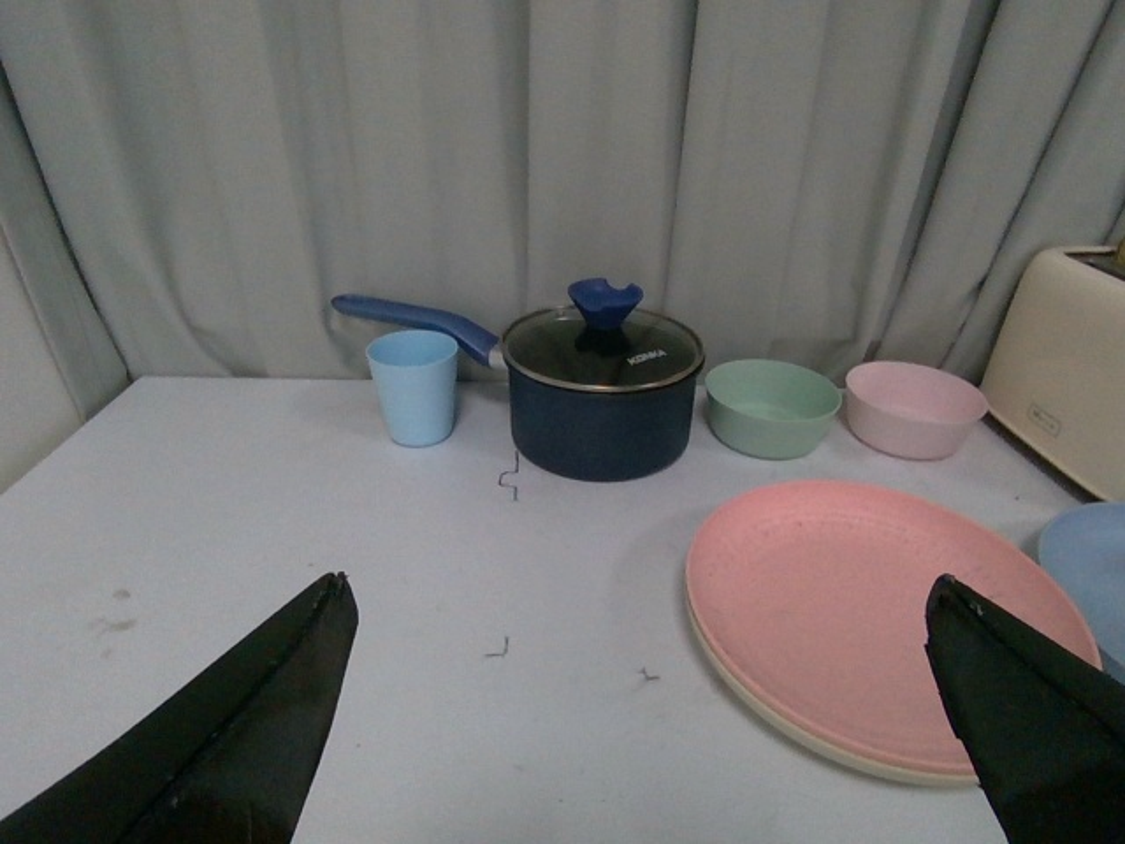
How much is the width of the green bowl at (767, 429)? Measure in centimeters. Roughly 11.2 centimeters.
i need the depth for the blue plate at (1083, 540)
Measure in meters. Roughly 0.496 meters.
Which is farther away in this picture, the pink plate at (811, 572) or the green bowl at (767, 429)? The green bowl.
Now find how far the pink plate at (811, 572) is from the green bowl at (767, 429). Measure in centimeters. Roughly 15.1 centimeters.
